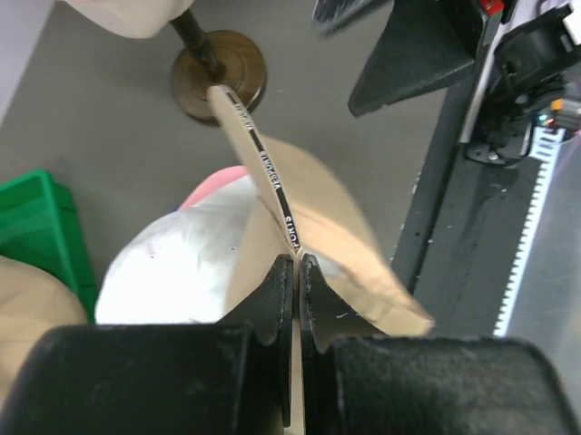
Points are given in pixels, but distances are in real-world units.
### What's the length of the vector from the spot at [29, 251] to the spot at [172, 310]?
44.5 cm

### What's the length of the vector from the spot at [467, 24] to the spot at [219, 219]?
24.8 cm

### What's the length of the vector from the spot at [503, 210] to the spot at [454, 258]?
9.5 cm

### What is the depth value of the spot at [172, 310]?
28.0 cm

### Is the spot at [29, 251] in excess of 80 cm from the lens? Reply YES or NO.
NO

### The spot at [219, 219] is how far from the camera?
34.1 cm

